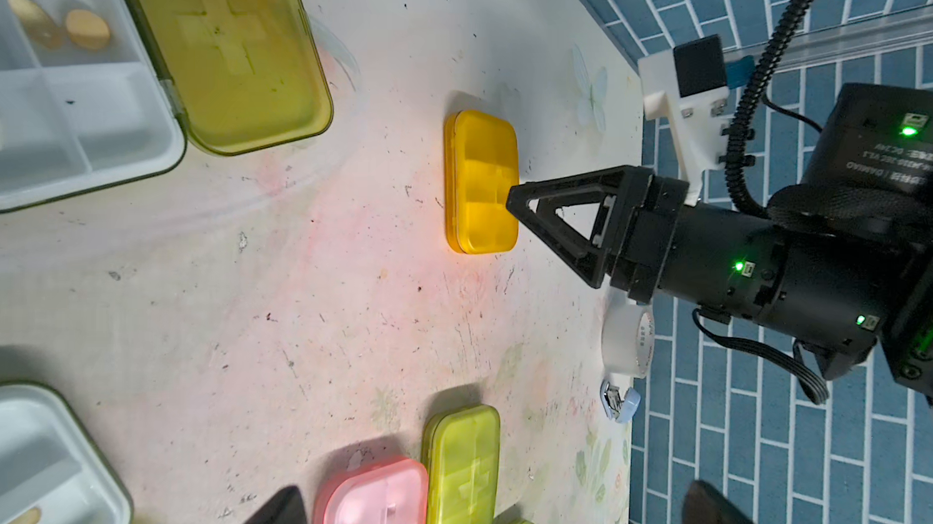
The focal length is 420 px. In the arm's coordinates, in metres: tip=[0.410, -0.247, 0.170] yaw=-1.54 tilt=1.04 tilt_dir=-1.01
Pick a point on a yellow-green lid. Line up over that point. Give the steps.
Yellow-green lid: pixel (212, 12)
Where the gripper would land: (199, 374)
Gap right in the picture ~ 0.006 m
Gap up in the picture ~ 0.148 m
Picture right, in the arm's axes = (cos(yaw), sin(yaw)) = (cos(-1.54), sin(-1.54)) = (0.031, -1.000)
Picture up, in the arm's axes = (-sin(yaw), cos(yaw)) = (1.000, 0.031)
Move = gap right * picture right + gap up * picture up = 0.006 * (0.031, -1.000) + 0.148 * (1.000, 0.031) = (0.148, -0.001) m
Target = tip + move = (0.410, -0.247) + (0.148, -0.001) = (0.558, -0.248) m
Distance to move = sqrt(0.148**2 + (-0.001)**2) = 0.148 m
Lined up before moving (within 0.02 m)? 0.148 >= 0.02, so no
